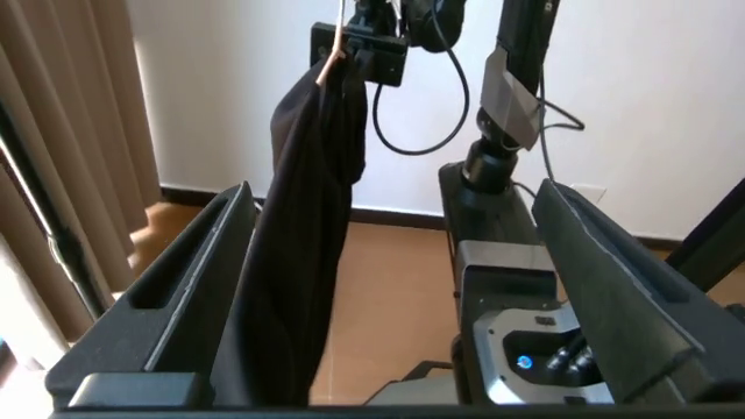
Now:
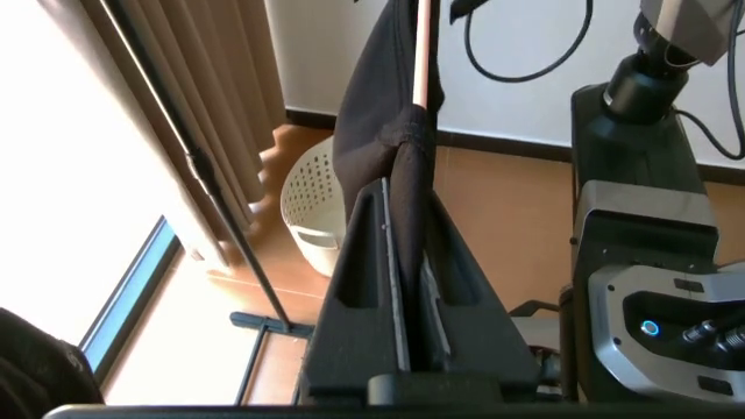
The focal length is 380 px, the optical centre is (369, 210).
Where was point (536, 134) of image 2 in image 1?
[410, 206]
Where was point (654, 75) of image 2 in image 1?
[496, 155]
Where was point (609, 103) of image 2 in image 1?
[467, 177]
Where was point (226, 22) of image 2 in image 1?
[95, 97]
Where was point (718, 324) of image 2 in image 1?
[569, 348]
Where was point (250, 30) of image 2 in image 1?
[123, 107]
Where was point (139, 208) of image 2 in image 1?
out of view
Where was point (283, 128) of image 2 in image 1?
[157, 207]
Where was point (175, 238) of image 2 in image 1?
[4, 347]
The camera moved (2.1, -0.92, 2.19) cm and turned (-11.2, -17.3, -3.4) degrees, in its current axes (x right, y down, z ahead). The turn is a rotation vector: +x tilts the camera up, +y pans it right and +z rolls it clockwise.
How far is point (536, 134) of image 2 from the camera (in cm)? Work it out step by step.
Match in image 1: (410, 206)
Lens distortion: small
Corrected for the turn = (410, 206) rotated by (11.2, 17.3, 3.4) degrees = (539, 133)
Parallax in x = 539 - 536 = 3 px, too small to triangulate
Estimated depth ~ 161.1 cm
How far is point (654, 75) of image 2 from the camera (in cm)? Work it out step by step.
Match in image 1: (496, 155)
Lens distortion: small
Corrected for the turn = (496, 155) rotated by (11.2, 17.3, 3.4) degrees = (662, 72)
Parallax in x = 662 - 654 = 8 px, too small to triangulate
Estimated depth ~ 50.4 cm
